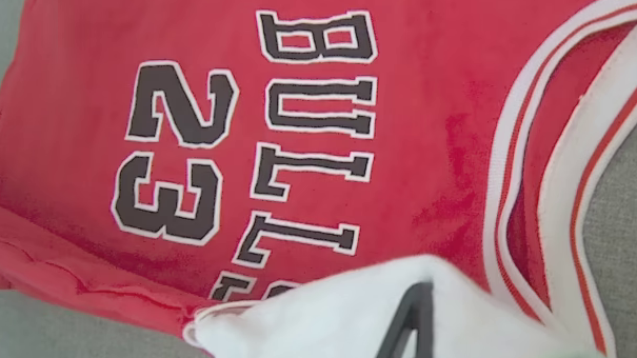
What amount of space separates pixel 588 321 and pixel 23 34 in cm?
38.9

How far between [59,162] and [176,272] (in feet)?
0.37

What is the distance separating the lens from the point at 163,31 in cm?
31.7

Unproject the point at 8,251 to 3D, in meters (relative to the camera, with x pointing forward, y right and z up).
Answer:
(0.286, -0.147, -0.036)

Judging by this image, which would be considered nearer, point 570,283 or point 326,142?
point 570,283

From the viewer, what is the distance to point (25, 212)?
35.0cm

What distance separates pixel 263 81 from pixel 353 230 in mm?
91

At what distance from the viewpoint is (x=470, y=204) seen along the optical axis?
0.20m

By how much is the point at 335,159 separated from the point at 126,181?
130 mm

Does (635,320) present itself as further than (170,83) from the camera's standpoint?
No

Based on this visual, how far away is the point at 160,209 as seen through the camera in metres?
0.29

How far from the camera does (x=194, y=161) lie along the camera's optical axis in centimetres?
28.7

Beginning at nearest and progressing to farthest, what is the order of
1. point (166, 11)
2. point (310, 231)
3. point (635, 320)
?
point (635, 320) → point (310, 231) → point (166, 11)

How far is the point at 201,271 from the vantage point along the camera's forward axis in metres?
0.27

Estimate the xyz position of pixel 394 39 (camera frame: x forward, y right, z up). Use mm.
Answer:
(233, 34, 61)

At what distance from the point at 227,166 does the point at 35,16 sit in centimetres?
19.6

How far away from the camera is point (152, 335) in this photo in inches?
11.87

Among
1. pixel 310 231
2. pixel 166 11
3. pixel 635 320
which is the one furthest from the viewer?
pixel 166 11

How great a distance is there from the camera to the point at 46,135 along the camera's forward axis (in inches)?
13.77

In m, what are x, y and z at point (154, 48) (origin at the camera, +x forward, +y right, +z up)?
(0.318, -0.087, 0.070)

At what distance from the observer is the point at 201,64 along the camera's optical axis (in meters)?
0.30

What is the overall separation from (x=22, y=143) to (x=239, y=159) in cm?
16.5
